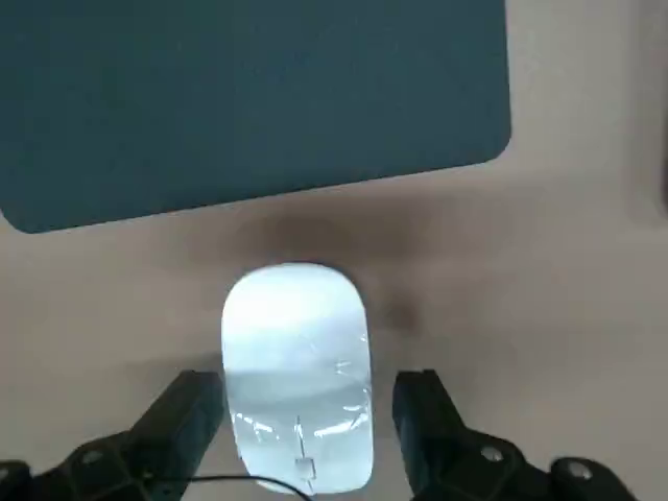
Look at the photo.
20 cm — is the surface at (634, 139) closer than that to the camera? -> Yes
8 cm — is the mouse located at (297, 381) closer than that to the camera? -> No
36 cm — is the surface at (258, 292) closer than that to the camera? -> Yes
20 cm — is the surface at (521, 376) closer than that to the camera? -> Yes
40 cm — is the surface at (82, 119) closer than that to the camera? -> Yes
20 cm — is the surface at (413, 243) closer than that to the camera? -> Yes
